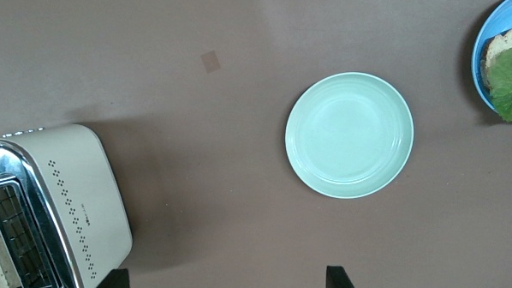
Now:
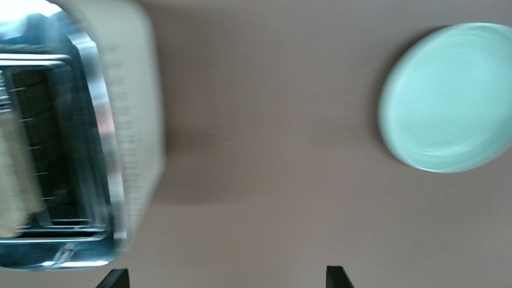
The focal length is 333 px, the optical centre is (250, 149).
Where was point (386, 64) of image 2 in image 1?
[283, 122]
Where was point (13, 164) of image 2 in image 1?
out of view
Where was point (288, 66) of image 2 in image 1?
[208, 142]
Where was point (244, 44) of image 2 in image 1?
[170, 134]
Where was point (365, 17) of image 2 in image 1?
[252, 93]
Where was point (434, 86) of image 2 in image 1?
[327, 128]
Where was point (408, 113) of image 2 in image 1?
[315, 155]
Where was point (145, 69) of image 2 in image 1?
[92, 170]
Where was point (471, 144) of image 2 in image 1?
[381, 167]
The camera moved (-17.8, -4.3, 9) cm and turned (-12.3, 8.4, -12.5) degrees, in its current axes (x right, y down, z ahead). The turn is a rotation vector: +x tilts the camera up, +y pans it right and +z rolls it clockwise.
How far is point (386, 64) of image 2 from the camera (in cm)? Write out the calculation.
Same point in image 1: (283, 122)
Lens distortion: small
Corrected for the turn = (283, 122) rotated by (12.3, -8.4, 12.5) degrees = (248, 51)
Shift in x = 248 - 386 = -138 px
Pixels from centre = 248 - 250 = -2 px
Depth = (focal length * move right - pixels from centre * move ahead) / shift = (333 * (-17.8) - (-2) * 9) / (-138) = (-5927.4 - (-18)) / (-138) = -5909.4 / (-138) = 42.8 cm
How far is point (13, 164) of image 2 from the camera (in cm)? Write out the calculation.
Same point in image 1: out of view, so can't triangulate
Depth by eye: about 26.4 cm
